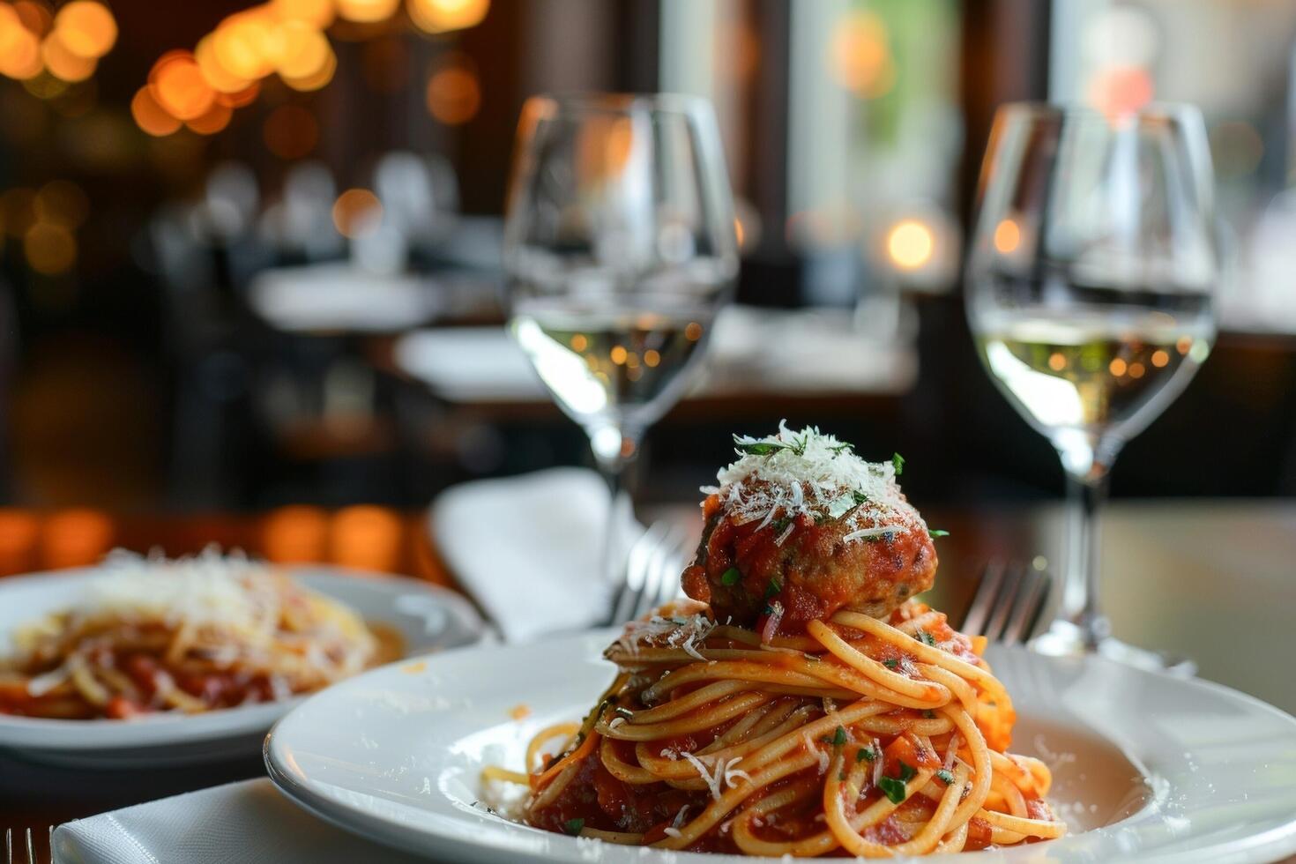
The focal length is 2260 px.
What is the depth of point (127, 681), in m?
0.735
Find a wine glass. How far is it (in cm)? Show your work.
Pixel: (1091, 302)
Opposite edges: (1088, 648), (1095, 112)
Size in pixels = sqrt((1095 - 1088)**2 + (648 - 112)**2) = 536 px
Physical size ~ 18.4 cm
Distance from the camera = focal length * physical size / size in pixels = 2260 * 18.4 / 536 = 77.6 cm
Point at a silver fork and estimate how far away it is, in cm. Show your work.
Pixel: (650, 571)
Opposite edges: (618, 623), (675, 525)
Size in pixels = sqrt((675 - 618)**2 + (623 - 525)**2) = 113 px
Physical size ~ 4.0 cm
Distance from the camera = focal length * physical size / size in pixels = 2260 * 4.0 / 113 = 80.0 cm
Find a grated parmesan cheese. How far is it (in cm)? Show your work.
Pixel: (811, 486)
Opposite edges: (721, 471), (920, 517)
Size in pixels = sqrt((920 - 721)**2 + (517 - 471)**2) = 204 px
Physical size ~ 5.4 cm
Distance from the camera = focal length * physical size / size in pixels = 2260 * 5.4 / 204 = 59.8 cm
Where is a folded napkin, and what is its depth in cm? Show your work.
Pixel: (529, 548)
Opposite edges: (433, 504), (609, 587)
Size in pixels = sqrt((609 - 433)**2 + (587 - 504)**2) = 195 px
Physical size ~ 8.1 cm
Distance from the camera = focal length * physical size / size in pixels = 2260 * 8.1 / 195 = 93.9 cm
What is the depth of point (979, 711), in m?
0.602
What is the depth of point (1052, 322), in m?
0.782
